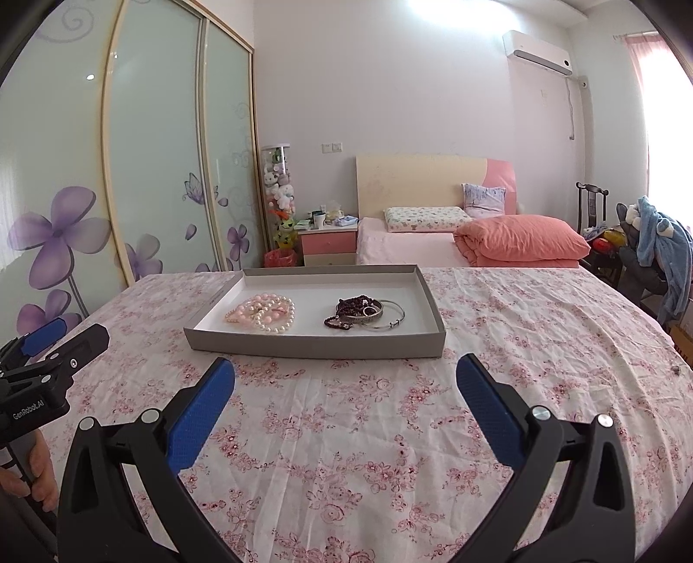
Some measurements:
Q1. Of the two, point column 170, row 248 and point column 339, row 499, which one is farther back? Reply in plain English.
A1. Point column 170, row 248 is farther.

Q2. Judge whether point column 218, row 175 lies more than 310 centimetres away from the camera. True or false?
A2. false

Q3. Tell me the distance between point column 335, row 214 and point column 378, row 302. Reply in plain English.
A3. 190.4 centimetres

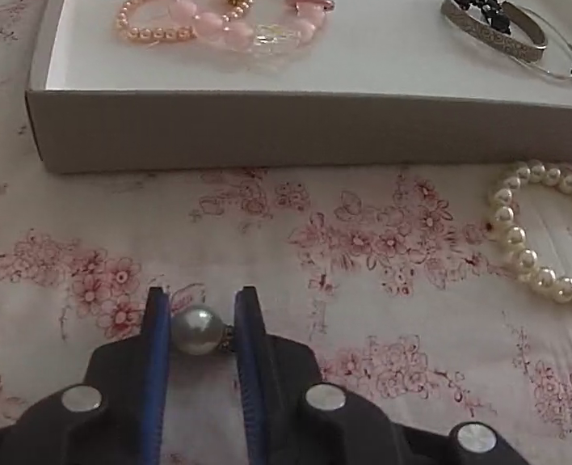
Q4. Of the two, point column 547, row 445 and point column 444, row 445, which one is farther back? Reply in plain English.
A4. Point column 547, row 445 is farther.

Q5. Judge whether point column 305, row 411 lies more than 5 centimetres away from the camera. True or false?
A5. true

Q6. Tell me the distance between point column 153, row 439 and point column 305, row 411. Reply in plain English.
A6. 2.5 centimetres

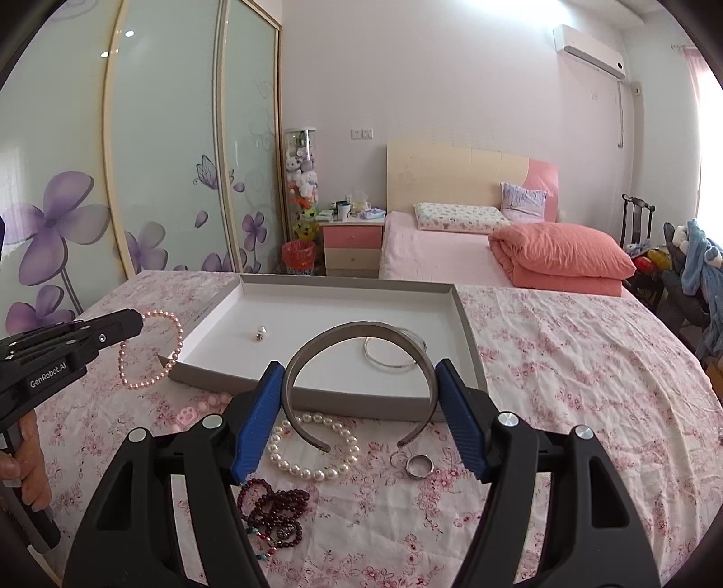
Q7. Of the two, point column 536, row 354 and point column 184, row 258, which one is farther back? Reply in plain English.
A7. Point column 184, row 258 is farther.

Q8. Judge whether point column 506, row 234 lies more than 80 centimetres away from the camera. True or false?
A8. true

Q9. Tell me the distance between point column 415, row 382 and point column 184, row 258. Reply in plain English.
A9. 130.2 centimetres

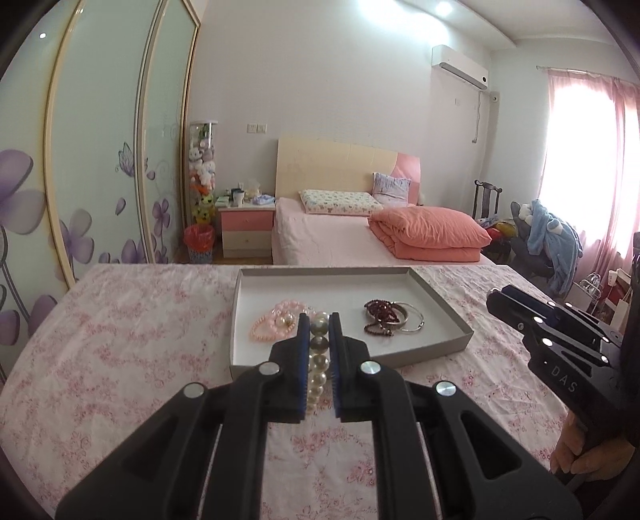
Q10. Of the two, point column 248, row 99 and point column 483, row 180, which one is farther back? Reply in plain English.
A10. Point column 483, row 180 is farther.

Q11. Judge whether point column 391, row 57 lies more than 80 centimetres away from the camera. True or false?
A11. true

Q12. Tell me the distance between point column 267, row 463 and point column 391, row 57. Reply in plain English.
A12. 287.8 centimetres

